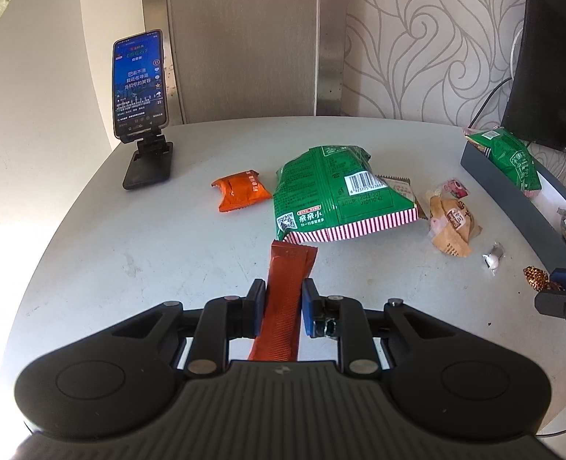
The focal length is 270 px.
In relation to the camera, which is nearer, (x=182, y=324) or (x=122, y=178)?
(x=182, y=324)

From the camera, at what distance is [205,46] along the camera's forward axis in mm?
427

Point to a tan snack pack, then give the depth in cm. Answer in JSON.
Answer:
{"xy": [451, 226], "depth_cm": 20.6}

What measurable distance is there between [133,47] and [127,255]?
11.71 inches

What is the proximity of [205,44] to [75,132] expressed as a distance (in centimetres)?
34.9

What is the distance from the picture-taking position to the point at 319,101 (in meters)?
0.507

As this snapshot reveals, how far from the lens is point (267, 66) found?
46.4 cm

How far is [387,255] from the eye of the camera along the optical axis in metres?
0.231

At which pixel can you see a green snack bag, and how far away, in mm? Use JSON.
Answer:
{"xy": [336, 190], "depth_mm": 206}

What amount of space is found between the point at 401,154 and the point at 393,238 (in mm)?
183

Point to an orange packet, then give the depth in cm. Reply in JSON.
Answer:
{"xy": [240, 190], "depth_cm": 26.9}

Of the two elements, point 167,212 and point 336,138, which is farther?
point 336,138

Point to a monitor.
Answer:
(540, 65)

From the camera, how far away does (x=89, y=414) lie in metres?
0.037

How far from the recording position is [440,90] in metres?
0.527

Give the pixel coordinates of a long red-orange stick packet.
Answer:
(284,296)

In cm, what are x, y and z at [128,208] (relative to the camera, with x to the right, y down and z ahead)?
(-18.1, -2.4, 28.4)

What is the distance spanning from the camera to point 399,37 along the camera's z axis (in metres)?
0.447

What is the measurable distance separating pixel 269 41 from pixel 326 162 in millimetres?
362

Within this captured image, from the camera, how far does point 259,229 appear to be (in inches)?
10.15

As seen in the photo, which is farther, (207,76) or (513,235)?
(207,76)

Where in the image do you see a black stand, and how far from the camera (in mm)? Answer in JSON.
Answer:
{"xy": [148, 164], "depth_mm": 338}

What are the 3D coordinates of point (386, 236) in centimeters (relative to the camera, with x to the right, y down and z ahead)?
(9.8, 0.7, 24.7)
